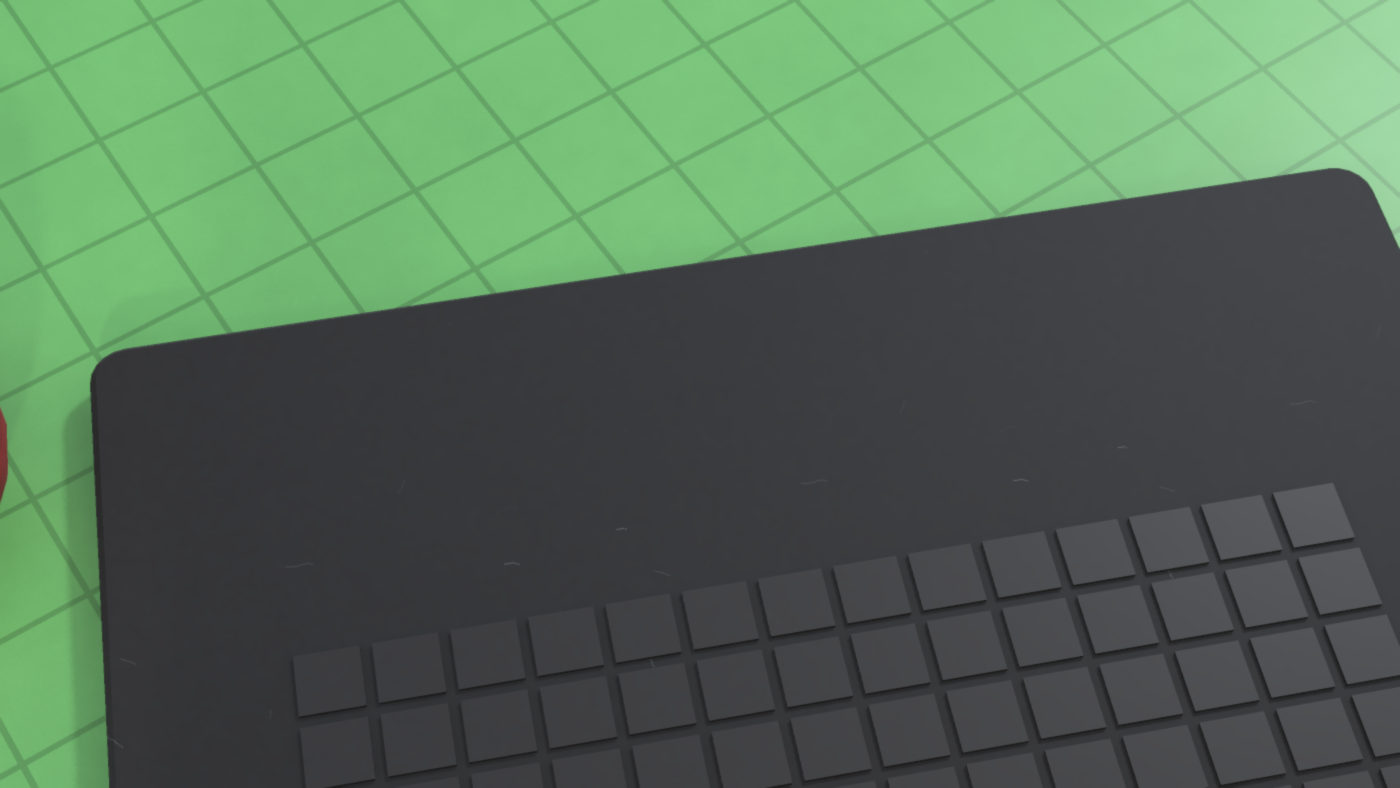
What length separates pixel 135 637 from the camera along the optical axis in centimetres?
52.5

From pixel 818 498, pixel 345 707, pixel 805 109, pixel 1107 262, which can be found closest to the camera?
pixel 345 707

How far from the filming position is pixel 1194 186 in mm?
619

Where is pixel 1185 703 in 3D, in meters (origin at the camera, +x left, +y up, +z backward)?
(-0.116, -0.074, -0.518)

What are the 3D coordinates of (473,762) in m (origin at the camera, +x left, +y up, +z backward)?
(0.053, -0.086, -0.507)

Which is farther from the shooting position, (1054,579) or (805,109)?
(805,109)

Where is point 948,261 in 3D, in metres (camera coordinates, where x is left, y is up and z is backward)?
(-0.067, 0.036, -0.589)

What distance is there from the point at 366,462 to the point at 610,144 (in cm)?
13.0

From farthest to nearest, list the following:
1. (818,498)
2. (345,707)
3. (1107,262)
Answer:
(1107,262) → (818,498) → (345,707)

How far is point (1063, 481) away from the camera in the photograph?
21.70 inches

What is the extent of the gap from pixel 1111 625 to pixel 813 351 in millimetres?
107

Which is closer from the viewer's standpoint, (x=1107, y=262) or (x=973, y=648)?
(x=973, y=648)

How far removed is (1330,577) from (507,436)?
0.685 feet

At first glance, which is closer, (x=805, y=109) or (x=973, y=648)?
(x=973, y=648)

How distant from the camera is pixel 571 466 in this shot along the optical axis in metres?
0.552

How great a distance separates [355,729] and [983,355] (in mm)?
190

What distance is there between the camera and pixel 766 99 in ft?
2.084

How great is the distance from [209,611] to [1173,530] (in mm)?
239

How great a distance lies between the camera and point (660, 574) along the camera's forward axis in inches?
21.08

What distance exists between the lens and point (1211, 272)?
23.13 inches

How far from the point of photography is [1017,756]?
50.9 cm

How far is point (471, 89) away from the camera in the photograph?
0.636m

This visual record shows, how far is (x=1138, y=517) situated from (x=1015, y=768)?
3.02 inches
